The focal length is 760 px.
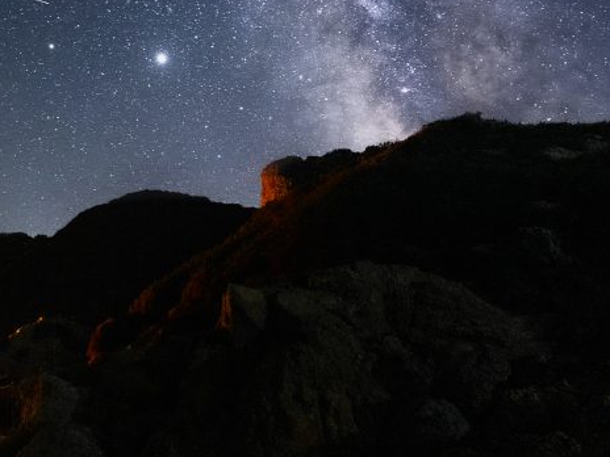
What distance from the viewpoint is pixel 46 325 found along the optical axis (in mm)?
19990

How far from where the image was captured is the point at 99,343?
18.9 meters

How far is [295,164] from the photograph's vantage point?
30.0m

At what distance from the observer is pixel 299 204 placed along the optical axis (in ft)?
72.4

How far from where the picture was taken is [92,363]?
17.0 m

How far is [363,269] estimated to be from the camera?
14789 millimetres

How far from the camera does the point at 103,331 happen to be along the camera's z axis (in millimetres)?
19179
